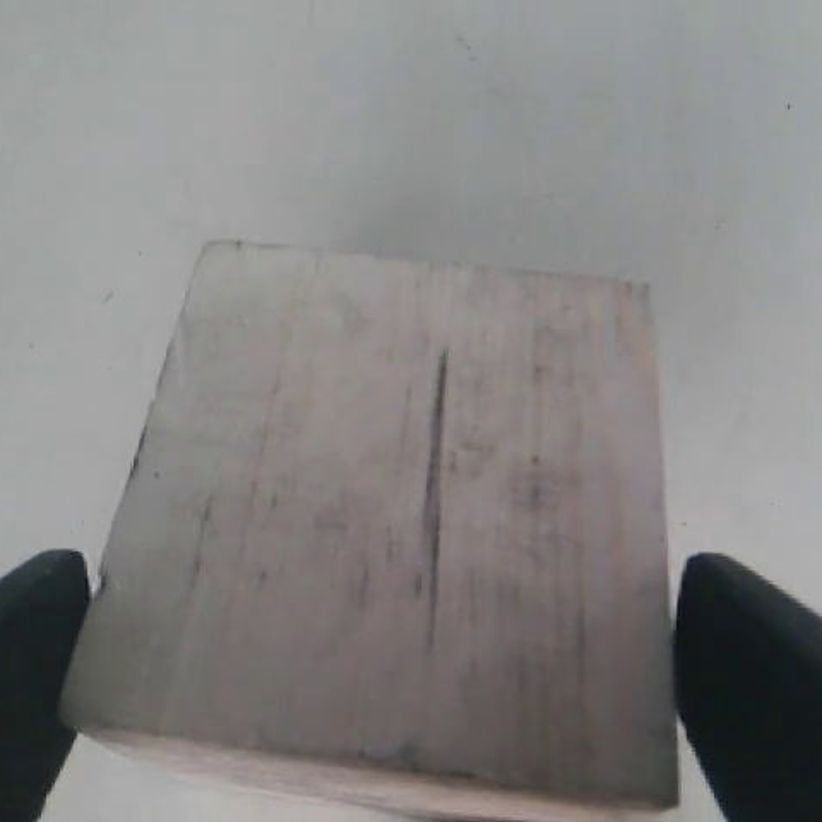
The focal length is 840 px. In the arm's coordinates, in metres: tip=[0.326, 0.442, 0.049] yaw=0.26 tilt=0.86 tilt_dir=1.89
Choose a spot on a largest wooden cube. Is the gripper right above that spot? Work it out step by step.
Largest wooden cube: at (403, 497)
Spot straight below the gripper: (379, 601)
Error right in the picture ≈ 0.004 m
Error up in the picture ≈ 0.014 m
Picture right, in the arm's axes = (cos(yaw), sin(yaw)) = (cos(0.26), sin(0.26)) = (0.966, 0.257)
Picture up, in the arm's axes = (-sin(yaw), cos(yaw)) = (-0.257, 0.966)
Move = error right × picture right + error up × picture up = 0.004 × (0.966, 0.257) + 0.014 × (-0.257, 0.966) = (0.000, 0.015) m
Target = tip + move = (0.326, 0.442) + (0.000, 0.015) = (0.326, 0.457) m
Distance to move = √(0.000² + 0.015²) = 0.015 m
Lined up (within 0.02 m)? 0.015 < 0.02, so yes
